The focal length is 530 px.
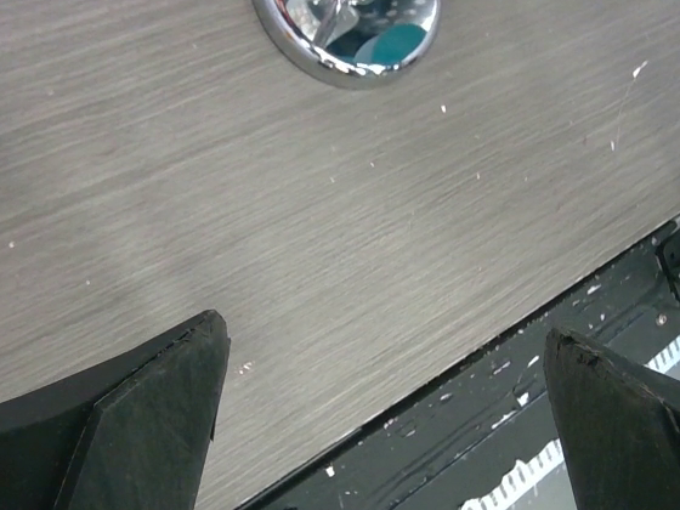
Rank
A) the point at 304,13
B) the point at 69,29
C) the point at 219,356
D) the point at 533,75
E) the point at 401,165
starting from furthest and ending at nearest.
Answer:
1. the point at 533,75
2. the point at 401,165
3. the point at 304,13
4. the point at 69,29
5. the point at 219,356

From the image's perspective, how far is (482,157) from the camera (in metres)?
0.44

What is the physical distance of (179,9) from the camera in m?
0.37

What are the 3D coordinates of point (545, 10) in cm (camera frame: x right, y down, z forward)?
(18.8, -22.3, 46.3)

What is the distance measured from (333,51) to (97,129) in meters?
0.16

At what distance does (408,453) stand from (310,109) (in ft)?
0.89

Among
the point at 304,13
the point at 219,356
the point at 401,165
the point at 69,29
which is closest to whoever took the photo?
the point at 219,356

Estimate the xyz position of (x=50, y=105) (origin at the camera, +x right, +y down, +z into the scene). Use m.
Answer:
(-0.175, -0.091, 0.341)

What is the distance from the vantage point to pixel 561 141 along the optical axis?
463mm

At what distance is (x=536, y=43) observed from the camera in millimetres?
457

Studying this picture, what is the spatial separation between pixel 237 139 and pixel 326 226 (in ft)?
0.28

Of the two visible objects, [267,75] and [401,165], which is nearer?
[267,75]

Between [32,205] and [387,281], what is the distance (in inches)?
9.34

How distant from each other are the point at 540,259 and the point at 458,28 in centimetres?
21.0

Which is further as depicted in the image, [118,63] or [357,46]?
[357,46]

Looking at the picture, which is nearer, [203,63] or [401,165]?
[203,63]

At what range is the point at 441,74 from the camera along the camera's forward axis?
16.78 inches

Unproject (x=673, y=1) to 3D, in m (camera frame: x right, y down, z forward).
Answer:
(0.349, -0.266, 0.515)

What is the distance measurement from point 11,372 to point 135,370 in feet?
0.91

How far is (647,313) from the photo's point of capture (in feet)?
1.59

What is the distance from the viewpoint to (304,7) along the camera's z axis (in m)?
0.38

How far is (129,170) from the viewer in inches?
13.90

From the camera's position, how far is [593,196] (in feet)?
1.55
